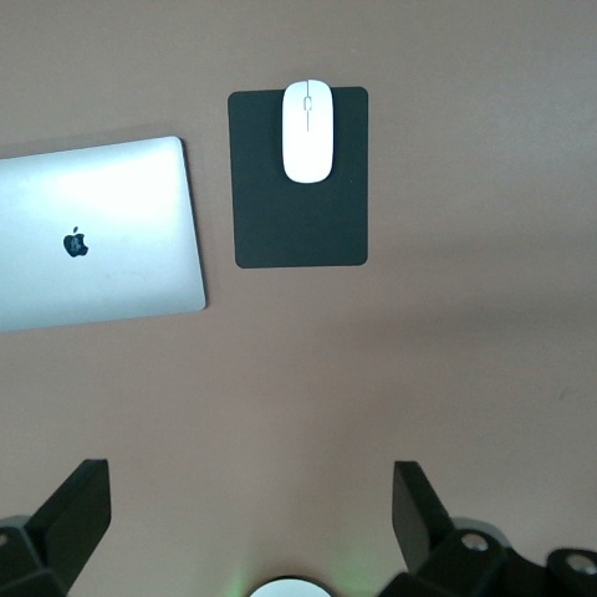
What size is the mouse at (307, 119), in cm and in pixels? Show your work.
Actual span ≈ 11.4 cm
Edges: (307, 80), (307, 183)
Apparent span = 183 − 80 = 103 px
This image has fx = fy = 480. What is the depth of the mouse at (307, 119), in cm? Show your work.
Depth = focal length × actual span ÷ apparent span = 480 × 11.4 ÷ 103 = 53.1 cm
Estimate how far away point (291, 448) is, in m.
0.660
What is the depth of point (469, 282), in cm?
60.5
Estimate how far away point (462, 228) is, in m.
0.590
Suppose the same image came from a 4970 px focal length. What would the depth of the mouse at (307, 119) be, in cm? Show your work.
Depth = focal length × actual span ÷ apparent span = 4970 × 11.4 ÷ 103 = 550.1 cm
